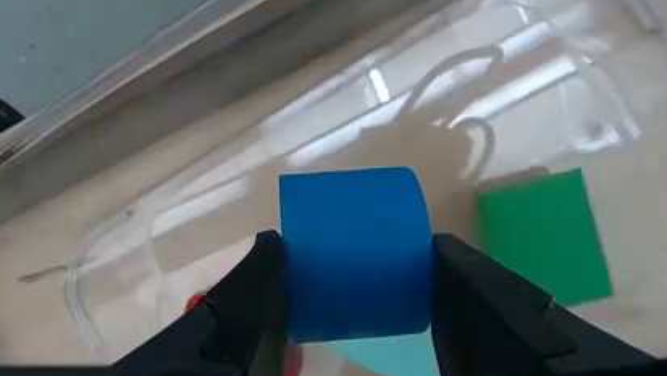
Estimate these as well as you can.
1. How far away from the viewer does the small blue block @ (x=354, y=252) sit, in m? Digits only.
0.098
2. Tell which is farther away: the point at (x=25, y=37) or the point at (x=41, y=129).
point at (x=25, y=37)
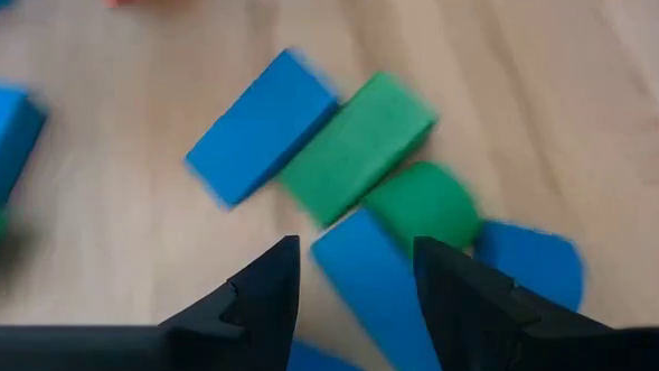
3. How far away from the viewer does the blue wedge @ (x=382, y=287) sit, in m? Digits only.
0.119
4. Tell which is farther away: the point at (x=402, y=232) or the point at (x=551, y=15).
point at (x=551, y=15)
